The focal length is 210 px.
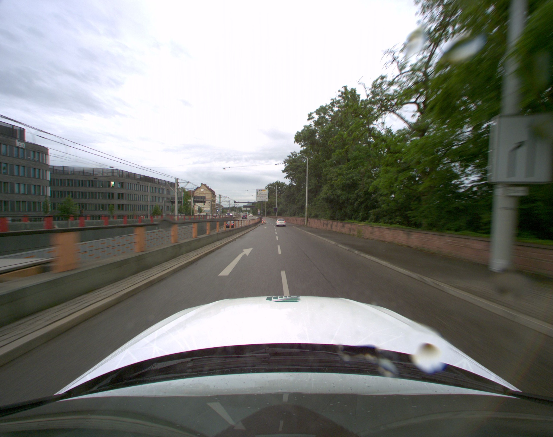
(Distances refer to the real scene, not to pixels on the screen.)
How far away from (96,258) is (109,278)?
0.88 metres

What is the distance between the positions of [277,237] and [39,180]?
61.9m

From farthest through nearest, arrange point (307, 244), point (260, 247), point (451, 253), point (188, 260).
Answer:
point (307, 244) > point (260, 247) > point (451, 253) > point (188, 260)

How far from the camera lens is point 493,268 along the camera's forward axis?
17.3 ft

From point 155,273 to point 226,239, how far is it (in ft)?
26.9

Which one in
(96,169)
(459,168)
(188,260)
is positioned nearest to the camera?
(188,260)

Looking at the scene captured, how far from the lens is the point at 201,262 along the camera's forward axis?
23.4ft

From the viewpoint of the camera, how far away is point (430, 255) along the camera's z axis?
25.3ft

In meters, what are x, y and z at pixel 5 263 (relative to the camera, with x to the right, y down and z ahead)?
(-5.57, 0.93, 4.19)

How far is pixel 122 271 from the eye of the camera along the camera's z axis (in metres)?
4.74

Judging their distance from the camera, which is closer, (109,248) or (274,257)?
(274,257)

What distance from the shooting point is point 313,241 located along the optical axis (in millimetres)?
13349

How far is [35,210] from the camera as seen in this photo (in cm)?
4597

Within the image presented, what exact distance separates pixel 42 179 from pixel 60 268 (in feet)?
220

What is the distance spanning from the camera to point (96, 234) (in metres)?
14.8

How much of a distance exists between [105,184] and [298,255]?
82.0m

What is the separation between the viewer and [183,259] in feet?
22.7

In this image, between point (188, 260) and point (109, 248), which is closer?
point (188, 260)

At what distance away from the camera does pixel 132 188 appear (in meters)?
72.3

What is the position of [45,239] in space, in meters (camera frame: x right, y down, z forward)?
(-12.98, 1.22, 11.43)

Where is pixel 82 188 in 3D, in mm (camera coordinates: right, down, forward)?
(-62337, -8773, 65064)

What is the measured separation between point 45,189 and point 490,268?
7343 cm

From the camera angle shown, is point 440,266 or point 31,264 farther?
point 440,266
